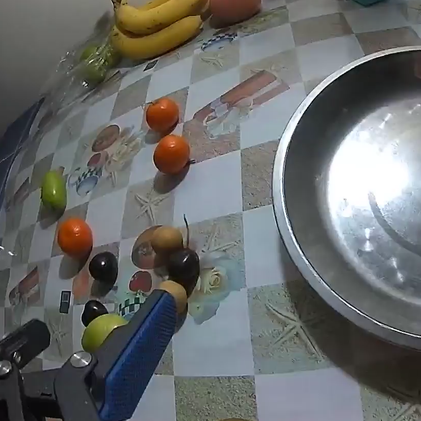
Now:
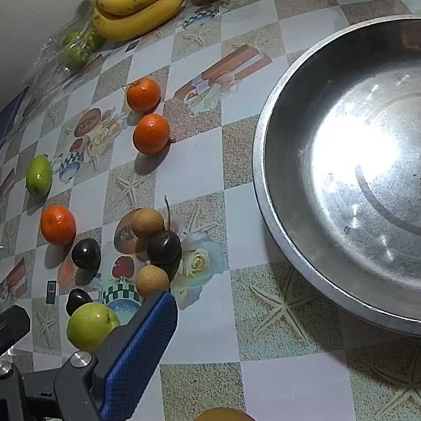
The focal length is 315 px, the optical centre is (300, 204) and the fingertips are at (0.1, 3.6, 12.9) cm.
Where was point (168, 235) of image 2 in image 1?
[187, 252]
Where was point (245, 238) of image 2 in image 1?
[263, 258]
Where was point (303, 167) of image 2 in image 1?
[319, 192]
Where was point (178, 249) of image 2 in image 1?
[197, 266]
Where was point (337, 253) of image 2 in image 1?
[350, 273]
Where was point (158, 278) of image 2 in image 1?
[176, 293]
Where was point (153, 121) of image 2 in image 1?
[174, 142]
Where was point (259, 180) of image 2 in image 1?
[278, 202]
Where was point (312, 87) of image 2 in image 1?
[329, 115]
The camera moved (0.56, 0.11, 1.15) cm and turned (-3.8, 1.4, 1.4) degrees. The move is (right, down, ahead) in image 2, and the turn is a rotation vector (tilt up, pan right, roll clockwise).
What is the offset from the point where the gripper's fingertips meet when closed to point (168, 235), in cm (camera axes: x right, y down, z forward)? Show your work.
Match in image 1: (187, 252)
Lens distortion: too large to triangulate
Estimated depth ≈ 21.1 cm
Right of the camera ≈ -9.4 cm
Down from the camera ≈ 2.2 cm
From the fingertips = (right, down, depth) - fingertips = (-9.4, 2.2, 21.1) - (0.1, 3.6, 12.9) = (-9.5, -1.4, 8.2) cm
Would the fingertips close on that exact spot? no
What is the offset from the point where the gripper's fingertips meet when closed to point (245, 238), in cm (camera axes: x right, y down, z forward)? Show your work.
Match in image 1: (263, 258)
Lens distortion: too large to triangulate
Estimated depth ≈ 21.2 cm
Right of the camera = (x - centre x) * depth / focal length = (245 - 300) * 21.2 / 315 = -3.7 cm
Down from the camera = (y - centre y) * depth / focal length = (238 - 204) * 21.2 / 315 = 2.3 cm
From the fingertips = (right, down, depth) - fingertips = (-3.7, 2.3, 21.2) - (0.1, 3.6, 12.9) = (-3.8, -1.3, 8.3) cm
Would the fingertips close on that exact spot? no
